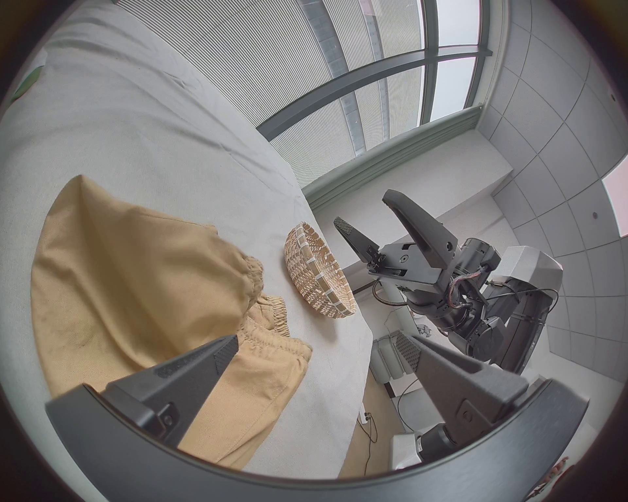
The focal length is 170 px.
depth of point (385, 129)
Roughly is fine. Tell me briefly.
The distance from the camera to point (385, 129) is 1.4 m.
How far back from the lens is point (451, 150)? Roughly is fine. Tell me briefly.
Point (451, 150) appears at a camera distance of 1.6 m.
Tell me which of point (385, 158) and point (394, 115) is more distant from the lens. Tell me briefly.
As for point (385, 158) and point (394, 115), the farther away is point (385, 158).
What depth does the camera see point (405, 125) at? Roughly is fine. Tell me briefly.
In camera coordinates, point (405, 125) has a depth of 1.4 m.
From this vantage point, how far off is point (451, 209)? Roughly is fine. Tell me briefly.
Seen from the camera, point (451, 209) lies at a depth of 1.5 m.
